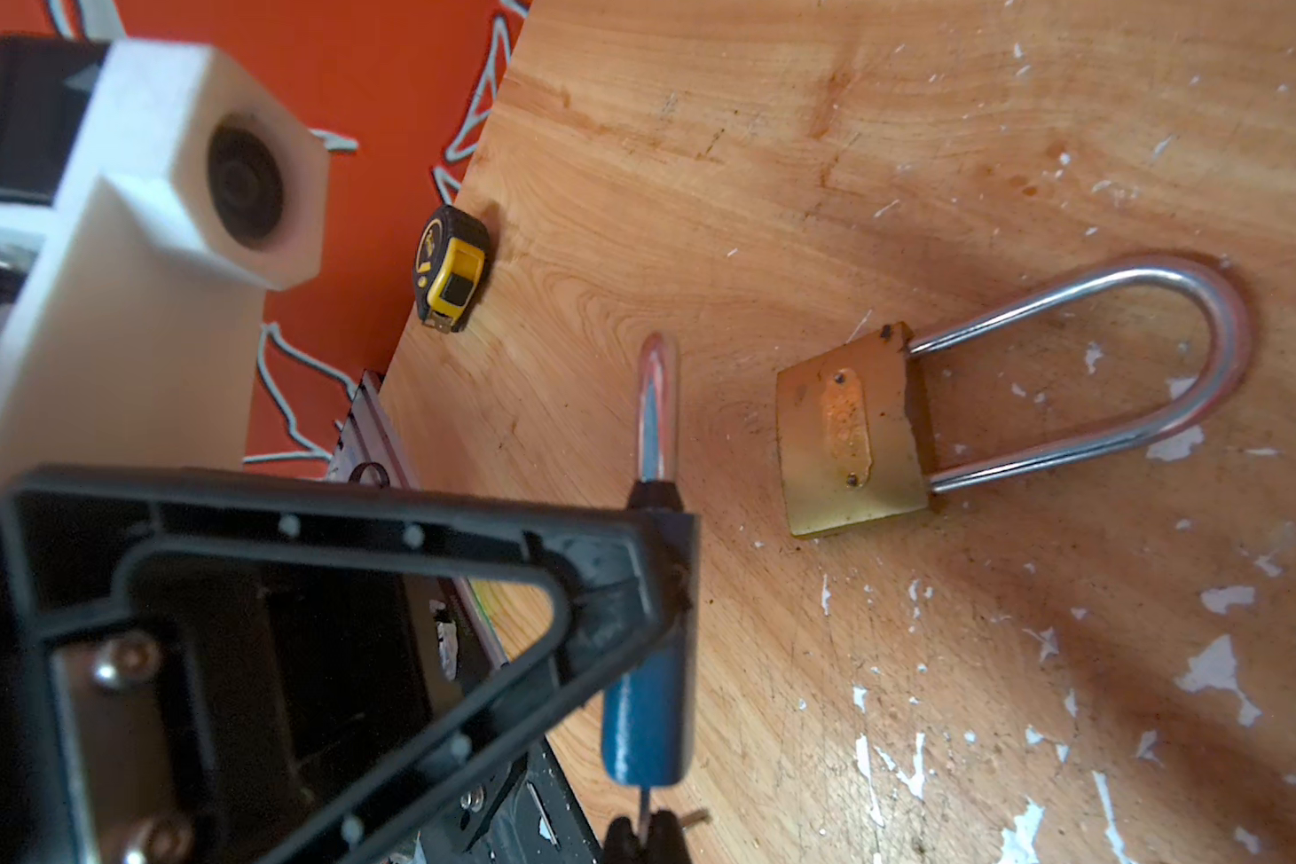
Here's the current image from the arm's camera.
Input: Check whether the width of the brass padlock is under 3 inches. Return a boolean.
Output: True
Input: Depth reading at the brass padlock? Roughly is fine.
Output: 7 inches
